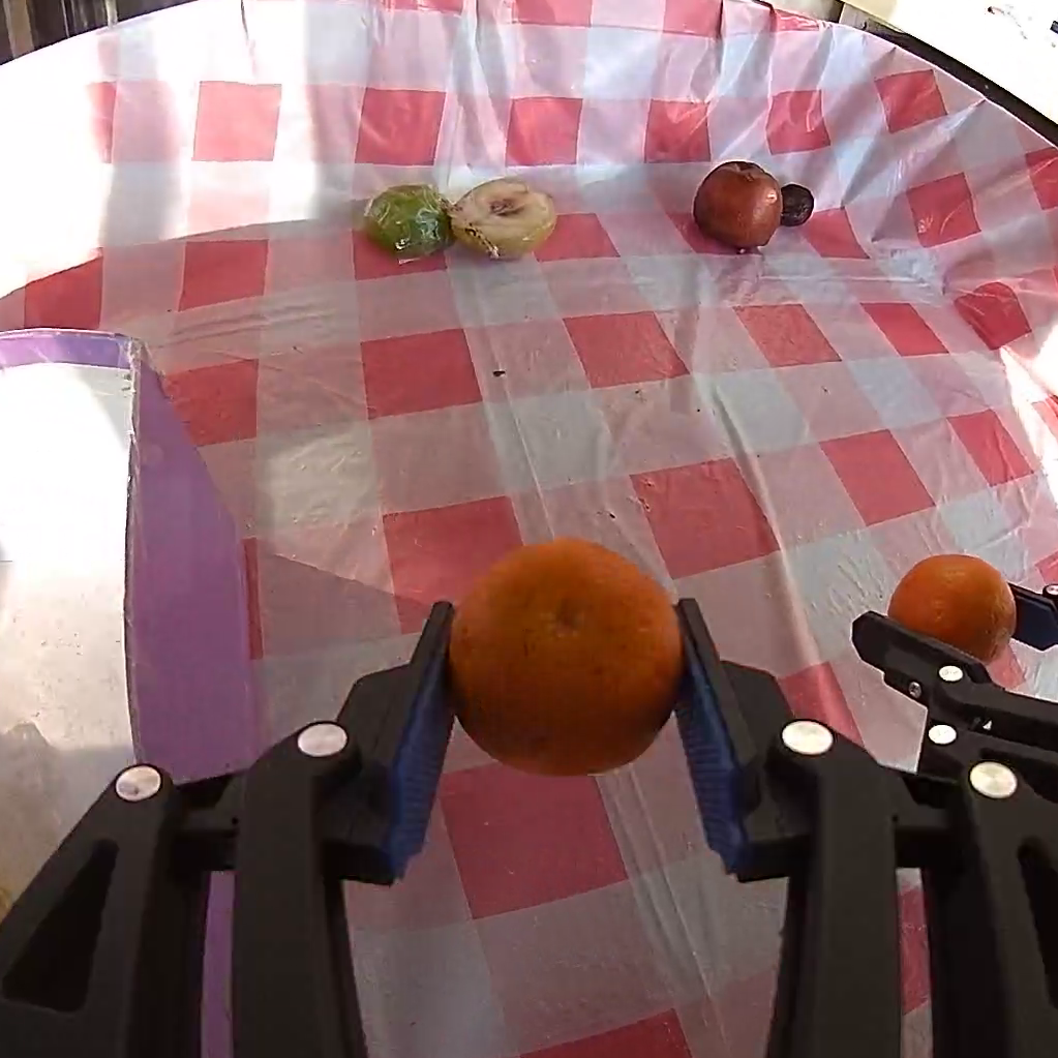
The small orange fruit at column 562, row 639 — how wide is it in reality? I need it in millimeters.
38
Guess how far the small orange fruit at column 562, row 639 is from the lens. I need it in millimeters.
95
